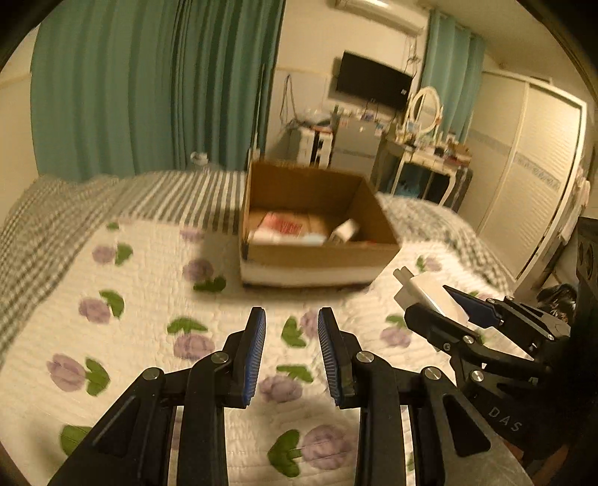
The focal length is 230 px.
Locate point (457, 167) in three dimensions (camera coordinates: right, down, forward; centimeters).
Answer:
(165.7, -87.6, 170.5)

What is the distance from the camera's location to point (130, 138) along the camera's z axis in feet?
3.515

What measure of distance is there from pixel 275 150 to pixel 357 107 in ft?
2.915

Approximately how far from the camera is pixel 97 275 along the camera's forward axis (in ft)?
0.799

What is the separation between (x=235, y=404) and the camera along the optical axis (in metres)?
0.062

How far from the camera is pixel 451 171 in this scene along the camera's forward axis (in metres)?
1.725

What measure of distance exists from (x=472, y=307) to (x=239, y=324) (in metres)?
0.262

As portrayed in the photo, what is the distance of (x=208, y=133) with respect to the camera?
6.054 ft

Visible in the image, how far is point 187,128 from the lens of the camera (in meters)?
1.753

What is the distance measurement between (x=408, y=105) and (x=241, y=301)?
2.329 metres

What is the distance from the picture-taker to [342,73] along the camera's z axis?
148.7cm

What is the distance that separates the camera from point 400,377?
0.224 feet

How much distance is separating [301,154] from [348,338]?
5.772 ft

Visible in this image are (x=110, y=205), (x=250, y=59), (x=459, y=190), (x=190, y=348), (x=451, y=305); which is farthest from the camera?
(x=459, y=190)

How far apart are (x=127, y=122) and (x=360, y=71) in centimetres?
186.8

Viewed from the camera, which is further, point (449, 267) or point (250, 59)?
point (250, 59)

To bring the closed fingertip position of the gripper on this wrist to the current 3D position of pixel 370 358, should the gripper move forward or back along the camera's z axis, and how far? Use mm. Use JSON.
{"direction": "back", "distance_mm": 54}

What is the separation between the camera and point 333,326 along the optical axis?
10.2 centimetres

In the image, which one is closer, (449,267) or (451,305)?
(451,305)

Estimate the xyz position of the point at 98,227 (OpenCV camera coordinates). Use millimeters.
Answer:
(-344, -53, 306)

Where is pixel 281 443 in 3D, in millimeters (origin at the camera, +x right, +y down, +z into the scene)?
(-8, 178, 165)

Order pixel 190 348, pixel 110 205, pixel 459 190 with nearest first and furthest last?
pixel 190 348
pixel 110 205
pixel 459 190

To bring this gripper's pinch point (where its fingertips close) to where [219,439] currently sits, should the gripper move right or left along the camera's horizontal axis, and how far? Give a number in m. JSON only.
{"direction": "left", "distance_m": 0.018}

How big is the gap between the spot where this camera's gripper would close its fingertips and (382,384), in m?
0.075

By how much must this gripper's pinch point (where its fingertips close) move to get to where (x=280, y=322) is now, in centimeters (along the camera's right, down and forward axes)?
(-1.3, 5.5, 17.6)

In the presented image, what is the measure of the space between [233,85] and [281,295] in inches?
80.92

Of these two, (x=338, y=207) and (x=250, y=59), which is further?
(x=250, y=59)
